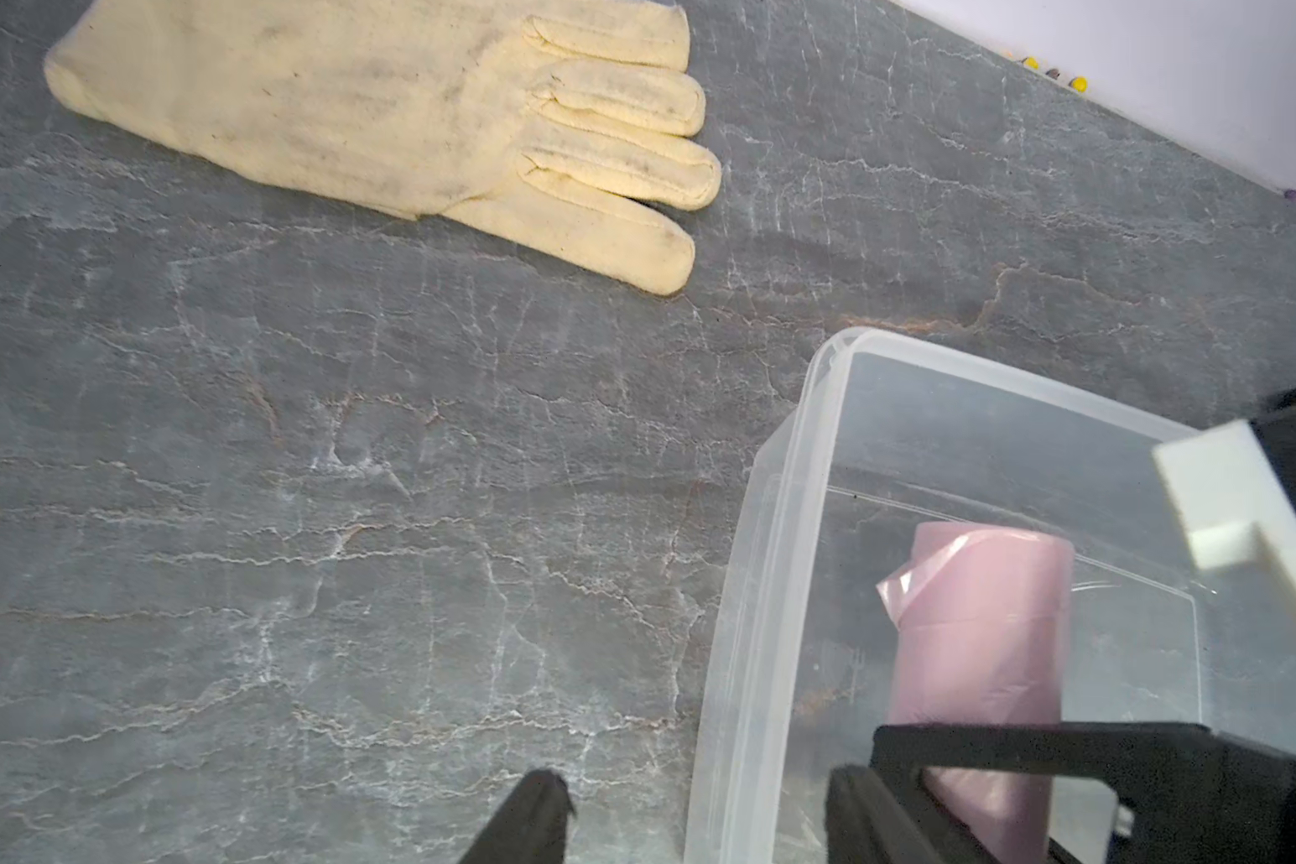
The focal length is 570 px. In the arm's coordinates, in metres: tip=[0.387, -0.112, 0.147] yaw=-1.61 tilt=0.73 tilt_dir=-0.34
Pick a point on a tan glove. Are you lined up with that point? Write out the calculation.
Tan glove: at (504, 106)
Going straight down, the gripper lands at: (596, 696)
Offset right in the picture ≈ -0.049 m
Offset up in the picture ≈ 0.229 m
Picture right, in the arm's axes = (cos(yaw), sin(yaw)) = (cos(-1.61), sin(-1.61)) = (-0.039, -0.999)
Picture up, in the arm's axes = (-sin(yaw), cos(yaw)) = (0.999, -0.039)
Move = offset right * picture right + offset up * picture up = -0.049 * (-0.039, -0.999) + 0.229 * (0.999, -0.039) = (0.231, 0.040) m
New position = tip + move = (0.387, -0.112) + (0.231, 0.040) = (0.618, -0.072) m
Distance to move = sqrt(0.231^2 + 0.040^2) = 0.234 m
Lined up (within 0.02 m)? 0.234 >= 0.02, so no
